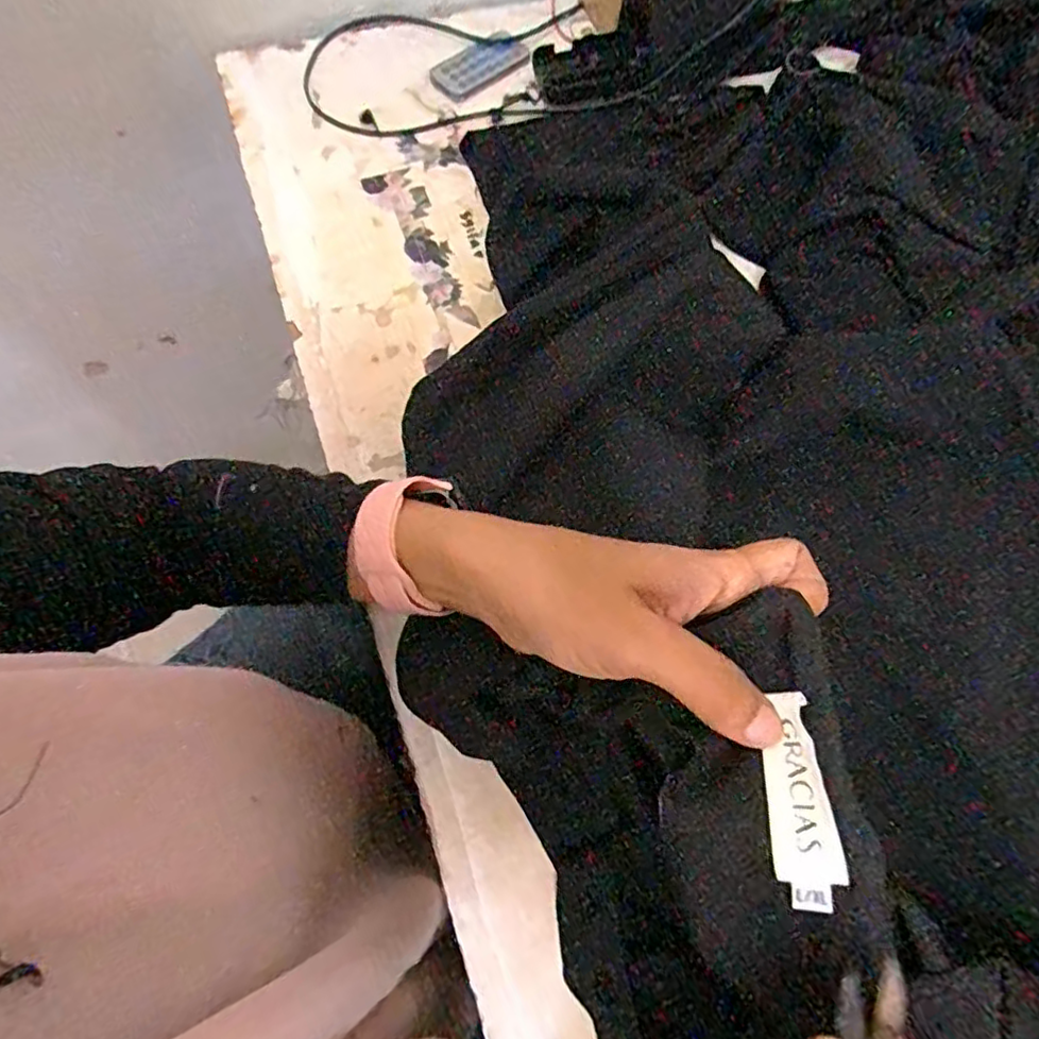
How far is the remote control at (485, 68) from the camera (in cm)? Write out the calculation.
Edge pixels: (439, 92), (521, 43)
Real span parallel to the image plane: about 7.7 cm
Apparent span = sqrt((521 - 439)^2 + (92 - 43)^2) = 96 px
Focal length: about 660 px
Depth = focal length * real span / apparent span = 660 * 7.7 / 96 = 52.9 cm
